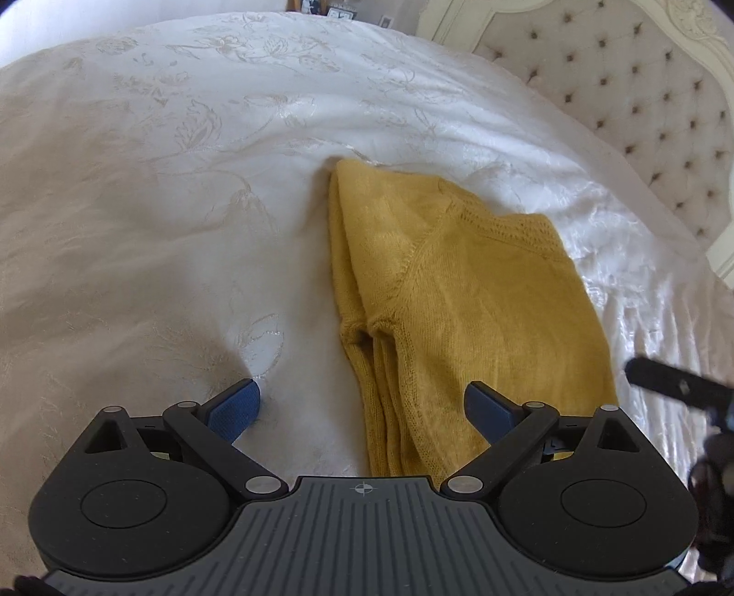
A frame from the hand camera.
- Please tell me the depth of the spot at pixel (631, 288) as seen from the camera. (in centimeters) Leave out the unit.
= 38.9
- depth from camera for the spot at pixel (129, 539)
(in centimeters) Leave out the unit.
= 3.7
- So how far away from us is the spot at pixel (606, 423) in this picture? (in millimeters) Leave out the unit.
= 77
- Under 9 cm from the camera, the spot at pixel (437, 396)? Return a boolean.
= false
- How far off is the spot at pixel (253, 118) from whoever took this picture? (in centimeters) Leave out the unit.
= 24.4
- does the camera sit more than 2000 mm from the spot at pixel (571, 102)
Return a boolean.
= false
